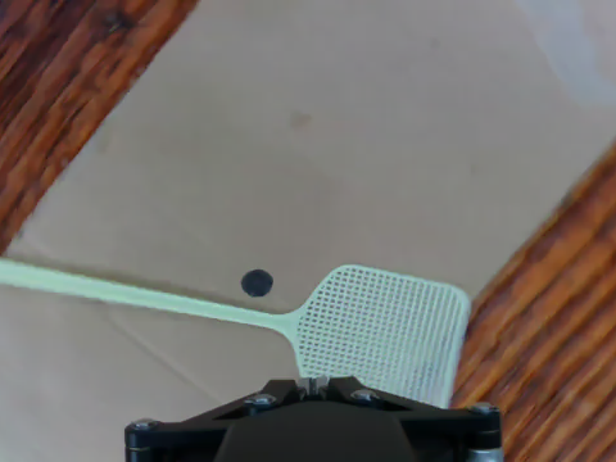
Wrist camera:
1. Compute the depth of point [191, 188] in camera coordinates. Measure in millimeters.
415 millimetres
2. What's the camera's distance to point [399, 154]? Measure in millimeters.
415 millimetres
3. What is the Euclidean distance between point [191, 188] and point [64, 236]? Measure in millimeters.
97 millimetres
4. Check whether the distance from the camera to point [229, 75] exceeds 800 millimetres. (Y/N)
N
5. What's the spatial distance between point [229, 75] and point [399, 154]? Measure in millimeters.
132 millimetres
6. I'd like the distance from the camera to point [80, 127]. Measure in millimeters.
411 millimetres
